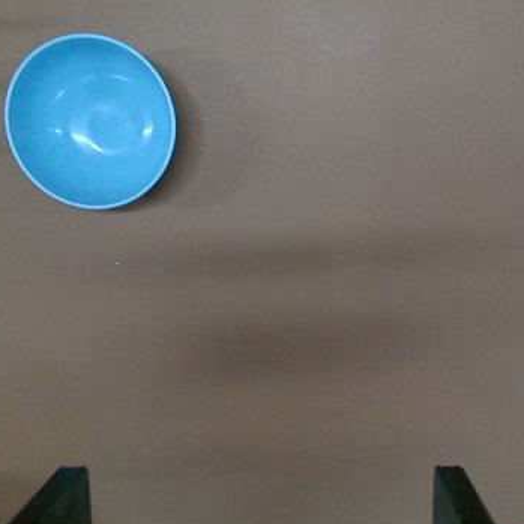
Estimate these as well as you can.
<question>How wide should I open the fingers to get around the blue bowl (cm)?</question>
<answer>Somewhere near 13.3 cm.</answer>
